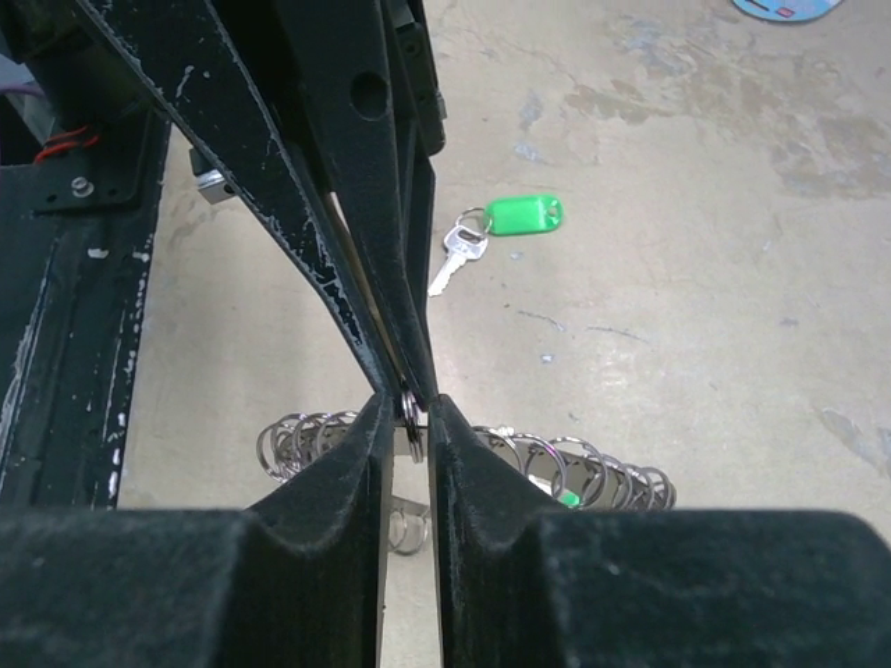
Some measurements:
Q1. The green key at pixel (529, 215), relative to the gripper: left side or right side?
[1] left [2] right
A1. [2]

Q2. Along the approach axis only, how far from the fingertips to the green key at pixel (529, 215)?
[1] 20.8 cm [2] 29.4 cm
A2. [1]

